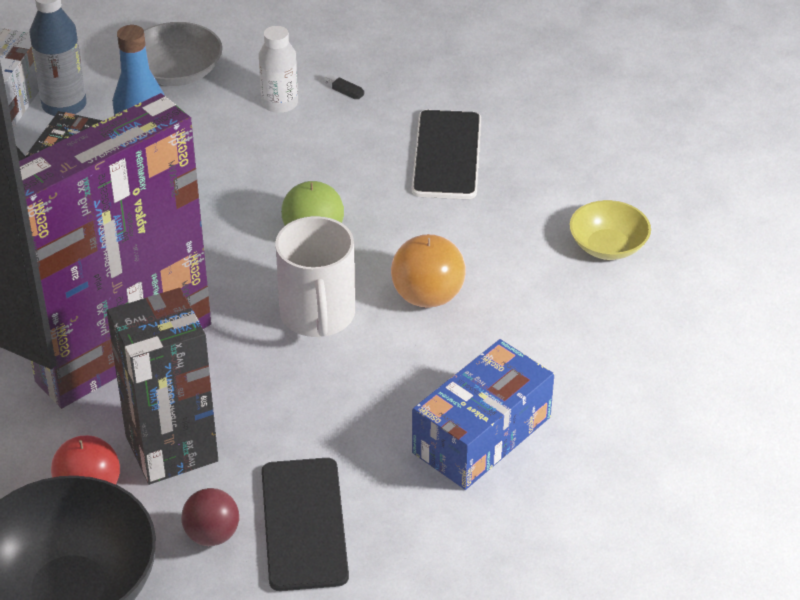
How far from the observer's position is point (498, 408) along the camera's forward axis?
72.43 inches

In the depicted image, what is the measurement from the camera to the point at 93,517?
1796mm

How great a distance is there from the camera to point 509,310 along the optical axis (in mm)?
2039

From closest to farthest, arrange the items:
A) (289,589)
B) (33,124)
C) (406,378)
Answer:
(289,589) < (406,378) < (33,124)

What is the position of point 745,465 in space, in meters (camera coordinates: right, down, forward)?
(0.355, 0.170, 1.877)

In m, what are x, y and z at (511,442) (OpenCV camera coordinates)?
(0.115, 0.146, 1.879)

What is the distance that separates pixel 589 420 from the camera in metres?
1.92

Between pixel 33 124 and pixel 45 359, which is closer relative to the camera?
pixel 45 359

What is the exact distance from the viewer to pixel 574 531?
1.81 m

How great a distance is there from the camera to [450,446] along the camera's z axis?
1.83 metres

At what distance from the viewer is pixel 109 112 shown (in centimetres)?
229.2

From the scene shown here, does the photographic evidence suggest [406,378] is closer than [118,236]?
No

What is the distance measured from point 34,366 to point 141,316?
8.81 inches

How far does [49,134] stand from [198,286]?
271mm

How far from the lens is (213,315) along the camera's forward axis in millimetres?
2032

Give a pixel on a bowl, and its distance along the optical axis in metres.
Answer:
(181, 52), 2.374 metres

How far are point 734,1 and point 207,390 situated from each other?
1.05 m

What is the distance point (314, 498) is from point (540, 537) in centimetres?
22.9
